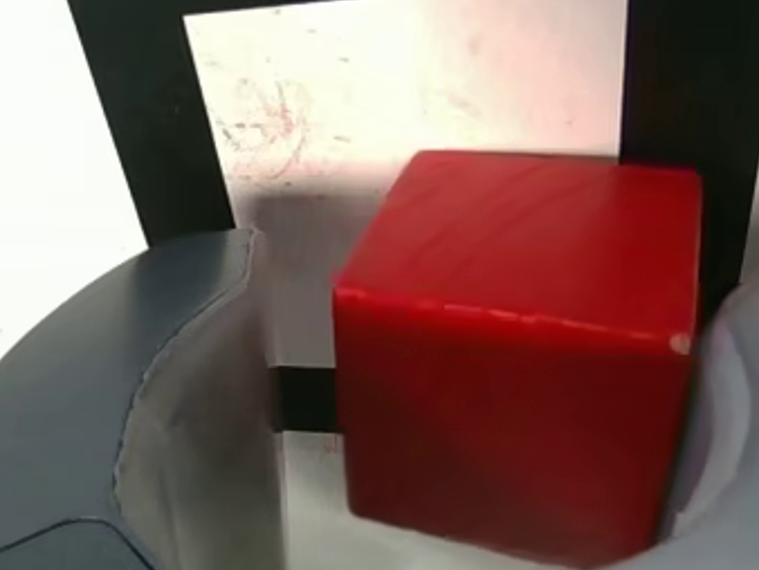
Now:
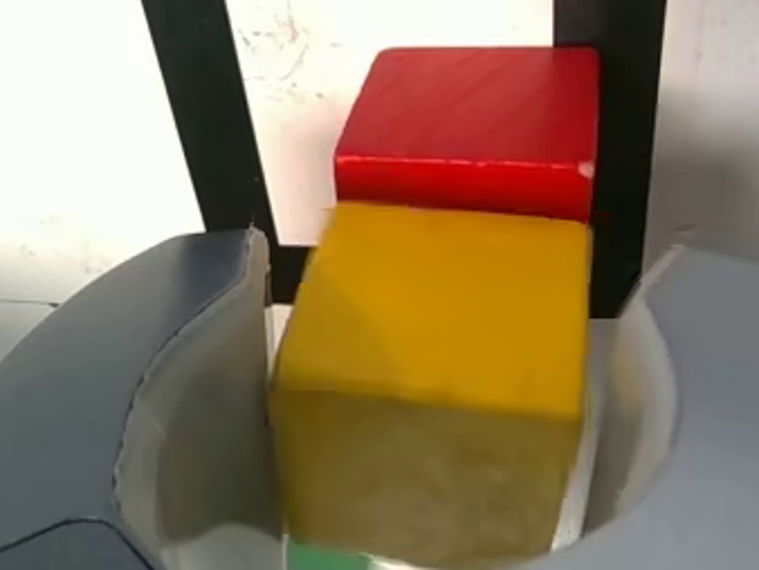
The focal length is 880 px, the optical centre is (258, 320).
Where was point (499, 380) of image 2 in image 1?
out of view
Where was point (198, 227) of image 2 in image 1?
hidden
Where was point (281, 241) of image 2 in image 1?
[273, 362]
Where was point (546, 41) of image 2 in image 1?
[612, 143]
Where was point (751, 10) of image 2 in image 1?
out of view
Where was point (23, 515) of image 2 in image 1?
on the gripper
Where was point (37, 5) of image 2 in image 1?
out of view
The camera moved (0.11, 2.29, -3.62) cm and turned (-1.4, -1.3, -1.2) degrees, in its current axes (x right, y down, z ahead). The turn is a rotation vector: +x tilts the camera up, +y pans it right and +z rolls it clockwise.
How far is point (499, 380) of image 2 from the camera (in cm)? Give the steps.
Same point in image 1: out of view, so can't triangulate
Depth by eye ≈ 11.2 cm
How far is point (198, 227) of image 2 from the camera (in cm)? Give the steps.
Same point in image 1: hidden, so can't triangulate
Depth by eye ≈ 21.3 cm
